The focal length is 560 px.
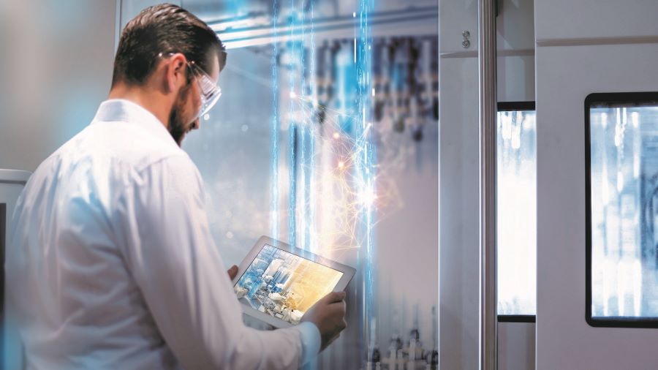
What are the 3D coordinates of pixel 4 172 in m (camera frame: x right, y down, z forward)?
(-0.66, -0.02, 1.16)

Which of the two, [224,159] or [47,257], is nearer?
[47,257]

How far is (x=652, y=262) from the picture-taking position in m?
1.20

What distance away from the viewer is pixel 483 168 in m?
1.22

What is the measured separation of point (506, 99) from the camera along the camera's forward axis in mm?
1449

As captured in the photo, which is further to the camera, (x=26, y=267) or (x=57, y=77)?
(x=57, y=77)

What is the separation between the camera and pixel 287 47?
1.98 metres

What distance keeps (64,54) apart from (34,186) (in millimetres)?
1005

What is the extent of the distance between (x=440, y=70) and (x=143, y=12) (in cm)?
78

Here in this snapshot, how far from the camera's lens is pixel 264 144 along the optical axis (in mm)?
1959

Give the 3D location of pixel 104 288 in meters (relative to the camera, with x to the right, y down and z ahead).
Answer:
(-0.32, 0.15, 0.81)

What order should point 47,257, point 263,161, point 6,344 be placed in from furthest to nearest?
point 263,161, point 6,344, point 47,257

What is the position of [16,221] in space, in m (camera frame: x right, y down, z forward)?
(-0.53, 0.06, 0.95)

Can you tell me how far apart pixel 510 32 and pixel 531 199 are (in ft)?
1.41

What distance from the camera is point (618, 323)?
119cm

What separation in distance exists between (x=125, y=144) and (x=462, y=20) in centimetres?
98

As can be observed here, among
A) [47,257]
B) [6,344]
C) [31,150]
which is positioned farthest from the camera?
[31,150]

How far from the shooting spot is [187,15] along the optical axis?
3.37 feet

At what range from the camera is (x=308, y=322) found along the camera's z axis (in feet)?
3.32

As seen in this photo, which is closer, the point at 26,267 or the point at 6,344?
the point at 26,267

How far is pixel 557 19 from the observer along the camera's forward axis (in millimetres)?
1224

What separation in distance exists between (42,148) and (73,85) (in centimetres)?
24

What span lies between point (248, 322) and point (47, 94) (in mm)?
973
